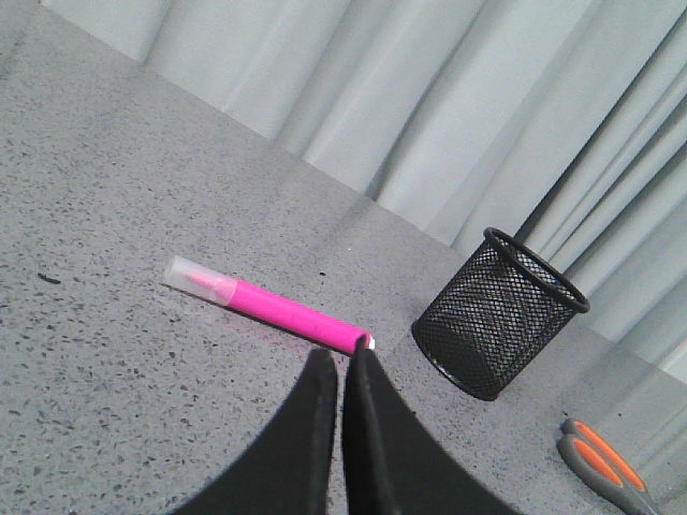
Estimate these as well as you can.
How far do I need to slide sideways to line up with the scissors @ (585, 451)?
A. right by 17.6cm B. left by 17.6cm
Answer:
A. right by 17.6cm
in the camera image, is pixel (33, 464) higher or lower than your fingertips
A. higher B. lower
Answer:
B. lower
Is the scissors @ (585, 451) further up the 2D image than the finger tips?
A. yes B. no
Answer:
B. no
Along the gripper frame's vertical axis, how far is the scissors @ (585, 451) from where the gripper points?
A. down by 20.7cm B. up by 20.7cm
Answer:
A. down by 20.7cm
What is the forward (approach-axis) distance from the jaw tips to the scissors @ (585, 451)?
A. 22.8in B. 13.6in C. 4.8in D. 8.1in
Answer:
D. 8.1in
